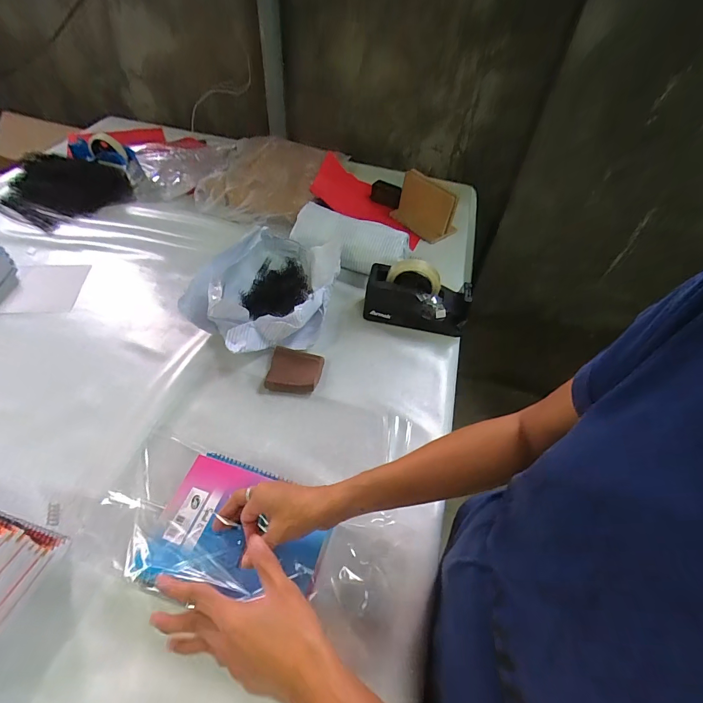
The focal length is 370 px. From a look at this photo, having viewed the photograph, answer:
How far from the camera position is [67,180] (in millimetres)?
983

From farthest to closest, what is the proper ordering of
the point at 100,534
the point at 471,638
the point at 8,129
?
the point at 8,129, the point at 100,534, the point at 471,638

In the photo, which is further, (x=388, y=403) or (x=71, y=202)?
(x=71, y=202)

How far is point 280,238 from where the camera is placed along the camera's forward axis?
2.586 feet

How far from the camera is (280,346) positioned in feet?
2.25

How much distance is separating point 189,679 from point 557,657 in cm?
39.5

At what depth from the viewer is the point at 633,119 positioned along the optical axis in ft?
3.43

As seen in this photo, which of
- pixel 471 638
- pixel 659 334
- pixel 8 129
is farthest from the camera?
pixel 8 129

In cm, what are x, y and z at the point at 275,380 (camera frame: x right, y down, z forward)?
(-13.2, 5.0, 63.8)

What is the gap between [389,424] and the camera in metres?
0.62

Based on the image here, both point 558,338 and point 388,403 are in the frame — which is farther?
point 558,338

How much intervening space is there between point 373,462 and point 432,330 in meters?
0.30

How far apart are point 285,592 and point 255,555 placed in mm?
45

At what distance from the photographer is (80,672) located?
398 millimetres

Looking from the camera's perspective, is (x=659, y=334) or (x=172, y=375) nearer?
(x=659, y=334)

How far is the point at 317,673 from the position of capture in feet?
0.86

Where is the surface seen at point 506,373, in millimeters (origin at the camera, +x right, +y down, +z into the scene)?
(761, 106, 1813)

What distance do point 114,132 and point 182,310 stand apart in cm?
102.7

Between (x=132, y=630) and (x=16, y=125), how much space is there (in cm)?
182.2

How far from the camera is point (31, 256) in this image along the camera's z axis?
82.1cm

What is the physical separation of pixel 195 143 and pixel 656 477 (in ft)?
4.67

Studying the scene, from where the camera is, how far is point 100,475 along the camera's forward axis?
0.54 m

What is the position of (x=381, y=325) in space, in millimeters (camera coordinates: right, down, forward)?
(60, -53, 752)
